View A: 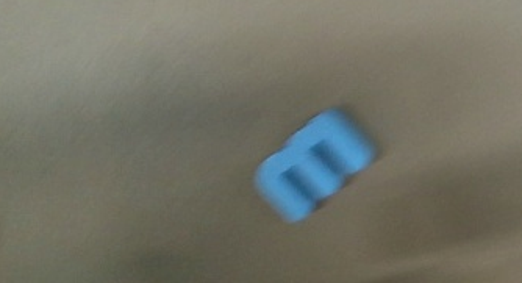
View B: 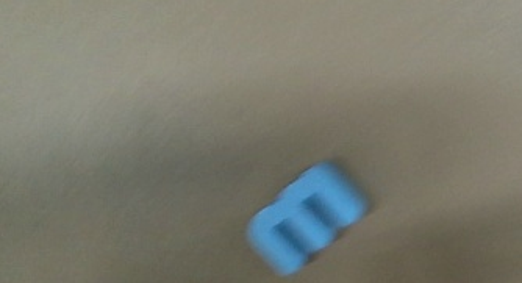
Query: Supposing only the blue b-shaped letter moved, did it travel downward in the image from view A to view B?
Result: Yes
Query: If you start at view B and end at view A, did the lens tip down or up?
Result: Down
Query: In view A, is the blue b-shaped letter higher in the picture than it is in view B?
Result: Yes
